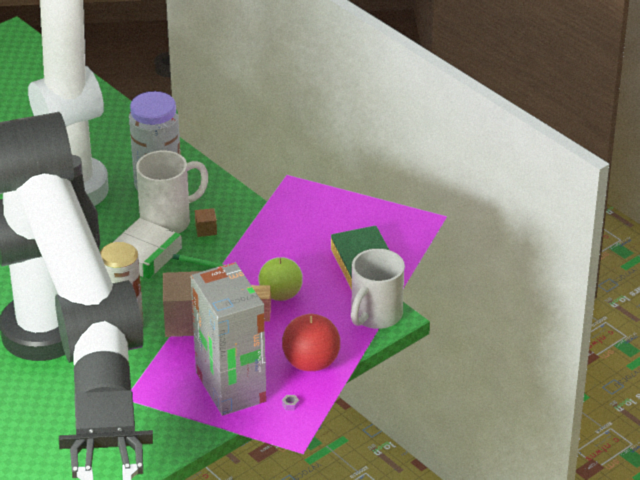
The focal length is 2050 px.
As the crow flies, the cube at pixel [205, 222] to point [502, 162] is 47 centimetres.
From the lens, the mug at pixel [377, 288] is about 279 centimetres away.
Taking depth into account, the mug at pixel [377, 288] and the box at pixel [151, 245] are 36 centimetres apart.
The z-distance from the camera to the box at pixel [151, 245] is 294 centimetres.
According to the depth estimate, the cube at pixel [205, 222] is 298 centimetres from the camera.
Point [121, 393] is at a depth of 249 centimetres.
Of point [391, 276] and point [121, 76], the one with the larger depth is point [121, 76].
